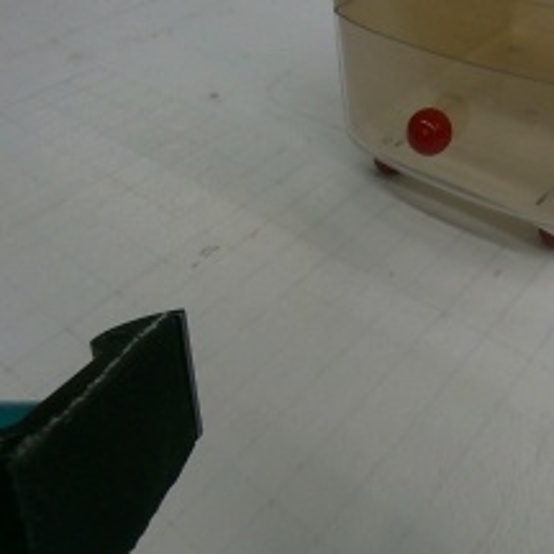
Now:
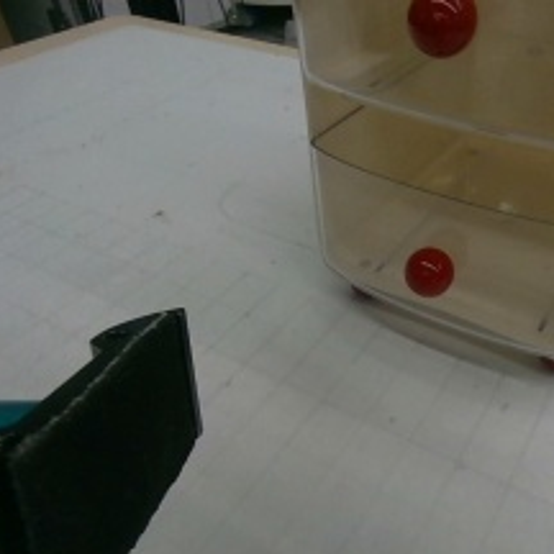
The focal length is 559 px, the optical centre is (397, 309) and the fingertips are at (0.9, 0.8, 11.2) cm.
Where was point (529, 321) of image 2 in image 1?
[529, 196]
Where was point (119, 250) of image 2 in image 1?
[175, 123]
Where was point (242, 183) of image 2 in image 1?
[291, 72]
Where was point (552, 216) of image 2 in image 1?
[544, 77]
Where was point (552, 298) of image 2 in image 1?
out of view
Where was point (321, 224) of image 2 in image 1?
[345, 96]
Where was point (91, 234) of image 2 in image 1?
[153, 110]
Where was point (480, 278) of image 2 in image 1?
[489, 155]
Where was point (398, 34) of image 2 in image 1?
out of view
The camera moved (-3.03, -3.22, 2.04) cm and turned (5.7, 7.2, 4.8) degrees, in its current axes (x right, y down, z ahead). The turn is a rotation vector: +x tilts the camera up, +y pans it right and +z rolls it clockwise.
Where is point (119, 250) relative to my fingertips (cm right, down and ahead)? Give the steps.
Match in image 1: (175, 123)
Lens distortion: small
With the camera's turn undone = (175, 123) rotated by (-5.7, -7.2, -4.8) degrees = (83, 196)
Shift in y = 196 - 250 = -54 px
Pixels from centre = 196 - 309 = -113 px
Depth = (focal length · move down - pixels from centre · move ahead) / shift = (559 · (-3.22) - (-113) · 2.04) / (-54) = (-1799.98 - (-230.52)) / (-54) = -1569.46 / (-54) = 29.1 cm
Right of the camera = (x - centre x) · depth / focal length = (119 - 397) · 29.1 / 559 = -14.5 cm
Down from the camera = (y - centre y) · depth / focal length = (250 - 309) · 29.1 / 559 = -3.1 cm
Offset = (right, down, depth) - fingertips = (-14.5, -3.1, 29.1) - (0.9, 0.8, 11.2) = (-15.4, -3.9, 17.9) cm
Would the fingertips close on that exact spot? no
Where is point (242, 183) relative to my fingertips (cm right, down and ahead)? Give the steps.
Match in image 1: (291, 72)
Lens distortion: small
With the camera's turn undone = (291, 72) rotated by (-5.7, -7.2, -4.8) degrees = (204, 141)
Shift in y = 141 - 183 = -42 px
Pixels from centre = 141 - 309 = -168 px
Depth = (focal length · move down - pixels from centre · move ahead) / shift = (559 · (-3.22) - (-168) · 2.04) / (-42) = (-1799.98 - (-342.72)) / (-42) = -1457.26 / (-42) = 34.7 cm
Right of the camera = (x - centre x) · depth / focal length = (242 - 397) · 34.7 / 559 = -9.6 cm
Down from the camera = (y - centre y) · depth / focal length = (183 - 309) · 34.7 / 559 = -7.8 cm
Offset = (right, down, depth) - fingertips = (-9.6, -7.8, 34.7) - (0.9, 0.8, 11.2) = (-10.5, -8.6, 23.5) cm
Would the fingertips close on that exact spot? no
